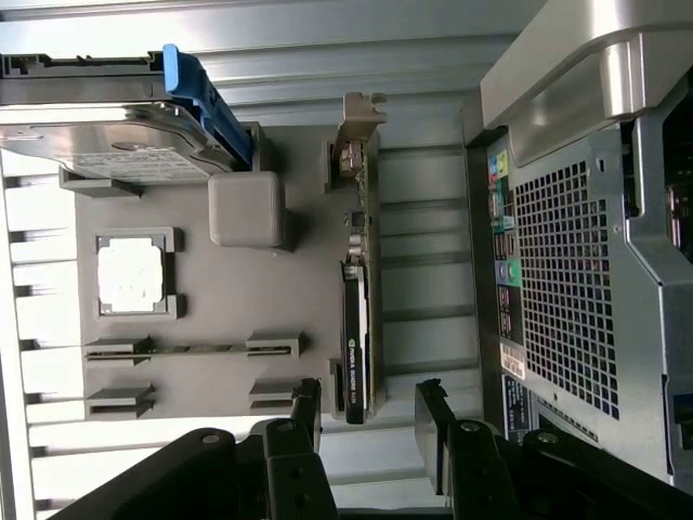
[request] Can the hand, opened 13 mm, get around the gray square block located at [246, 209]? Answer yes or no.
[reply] no
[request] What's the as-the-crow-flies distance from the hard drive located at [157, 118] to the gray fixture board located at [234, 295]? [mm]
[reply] approximately 160 mm
